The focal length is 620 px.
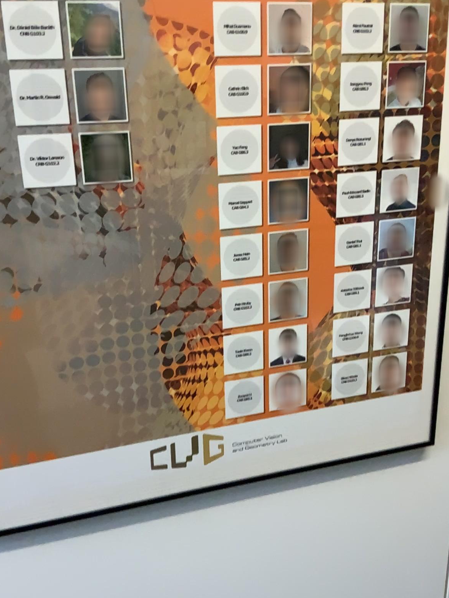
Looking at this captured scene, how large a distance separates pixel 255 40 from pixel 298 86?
100 millimetres

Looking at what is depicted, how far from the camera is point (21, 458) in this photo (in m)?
1.02

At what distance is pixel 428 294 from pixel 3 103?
0.82m

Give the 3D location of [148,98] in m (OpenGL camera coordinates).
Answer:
(-0.11, 0.30, -0.91)

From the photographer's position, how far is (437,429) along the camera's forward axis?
51.7 inches

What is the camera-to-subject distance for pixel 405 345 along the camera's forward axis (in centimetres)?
120

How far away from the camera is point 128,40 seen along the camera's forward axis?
88cm

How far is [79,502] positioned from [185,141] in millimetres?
644

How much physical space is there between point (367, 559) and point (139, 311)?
2.60 ft

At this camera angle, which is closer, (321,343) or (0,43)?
(0,43)

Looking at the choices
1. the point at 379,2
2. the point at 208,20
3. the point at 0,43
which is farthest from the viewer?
the point at 379,2

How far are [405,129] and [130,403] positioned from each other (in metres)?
0.67

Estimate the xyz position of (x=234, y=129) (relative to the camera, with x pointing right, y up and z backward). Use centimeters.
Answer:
(2, 27, -97)

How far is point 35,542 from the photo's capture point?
1098mm

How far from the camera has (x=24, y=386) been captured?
3.24 ft

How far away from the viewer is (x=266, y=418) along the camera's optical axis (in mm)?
1150

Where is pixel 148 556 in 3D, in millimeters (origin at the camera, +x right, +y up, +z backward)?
(-146, -492, -1186)

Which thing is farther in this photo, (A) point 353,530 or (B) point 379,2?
(A) point 353,530

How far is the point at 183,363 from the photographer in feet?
3.49

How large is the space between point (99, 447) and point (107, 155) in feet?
1.62

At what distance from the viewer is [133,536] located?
116 cm

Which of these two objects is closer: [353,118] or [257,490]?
[353,118]

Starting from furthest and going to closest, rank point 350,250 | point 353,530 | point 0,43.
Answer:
point 353,530 > point 350,250 > point 0,43
